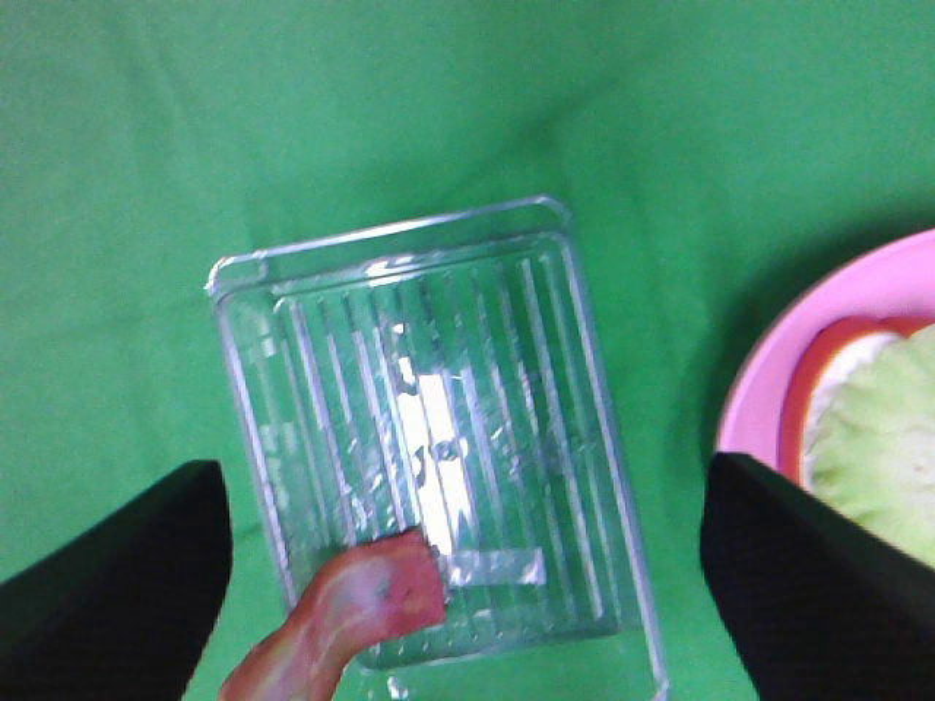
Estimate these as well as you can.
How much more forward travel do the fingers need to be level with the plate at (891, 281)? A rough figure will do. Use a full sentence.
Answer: Along the tool axis, the plate at (891, 281) sits beyond the tool tip by 17 centimeters.
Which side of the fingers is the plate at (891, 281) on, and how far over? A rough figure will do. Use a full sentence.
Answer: The sideways correction needed to align the end effector with the plate at (891, 281) is 17 centimeters to the right.
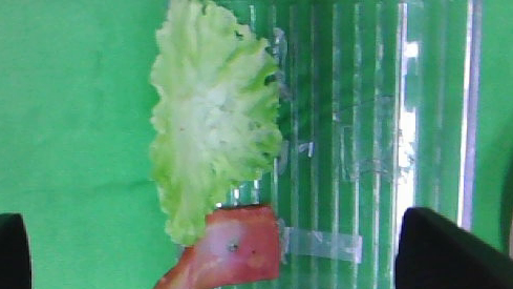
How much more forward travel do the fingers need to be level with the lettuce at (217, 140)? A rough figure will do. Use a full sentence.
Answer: Along the tool axis, the lettuce at (217, 140) sits beyond the tool tip by 15 centimeters.
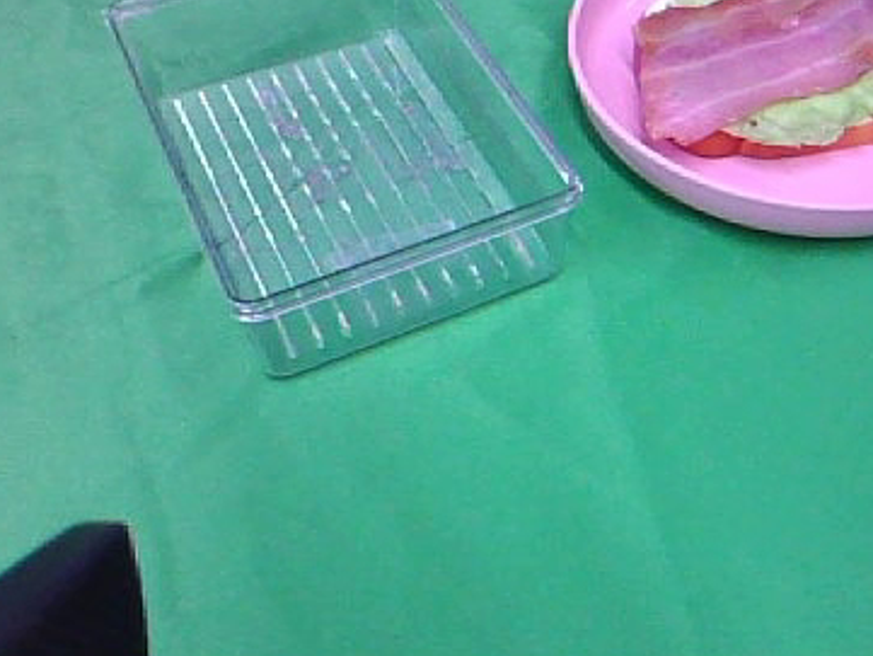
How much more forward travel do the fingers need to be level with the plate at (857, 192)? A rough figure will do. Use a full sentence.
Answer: Along the tool axis, the plate at (857, 192) sits beyond the tool tip by 37 centimeters.
